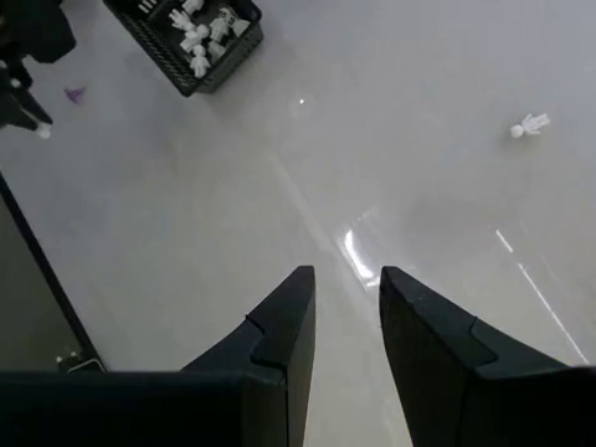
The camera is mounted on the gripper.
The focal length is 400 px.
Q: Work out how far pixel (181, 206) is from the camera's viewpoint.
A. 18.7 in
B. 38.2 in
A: A
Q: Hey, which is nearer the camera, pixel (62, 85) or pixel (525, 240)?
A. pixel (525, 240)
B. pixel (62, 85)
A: A
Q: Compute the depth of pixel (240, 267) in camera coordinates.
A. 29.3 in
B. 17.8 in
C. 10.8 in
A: B
